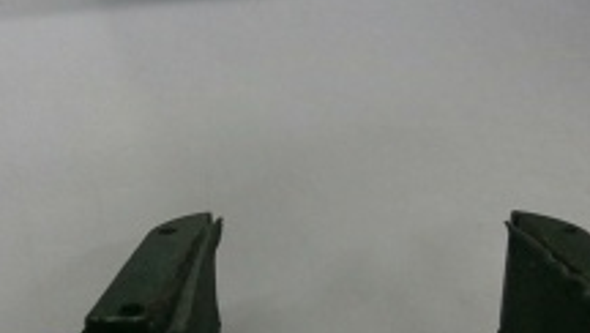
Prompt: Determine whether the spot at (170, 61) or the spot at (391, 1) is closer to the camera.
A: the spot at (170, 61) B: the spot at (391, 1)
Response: A: the spot at (170, 61)

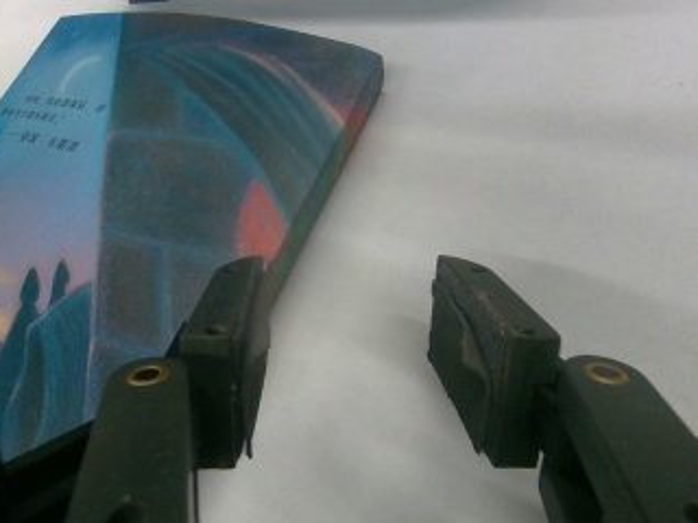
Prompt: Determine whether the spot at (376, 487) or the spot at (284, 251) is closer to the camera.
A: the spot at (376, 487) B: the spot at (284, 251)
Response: A: the spot at (376, 487)

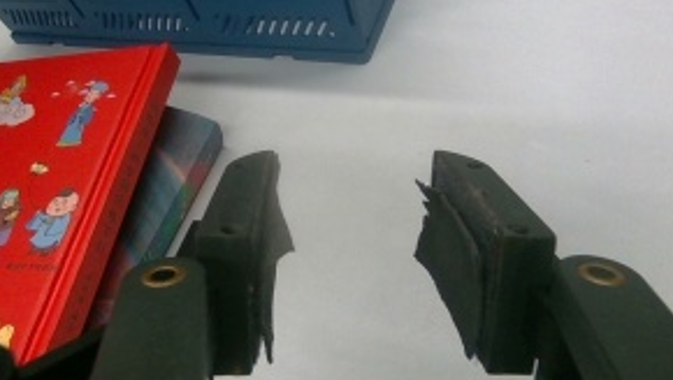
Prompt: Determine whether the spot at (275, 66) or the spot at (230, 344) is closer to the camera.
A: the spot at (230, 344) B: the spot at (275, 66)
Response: A: the spot at (230, 344)

